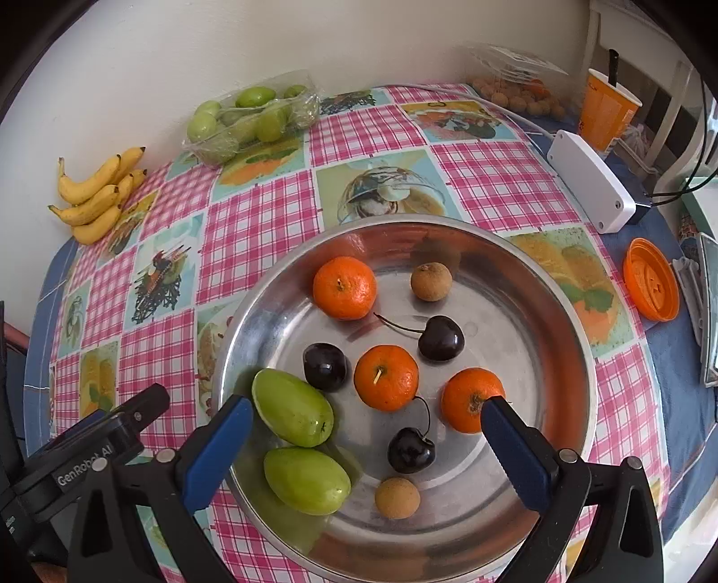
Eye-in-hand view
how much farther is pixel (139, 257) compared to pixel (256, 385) The gap is 10.0 centimeters.
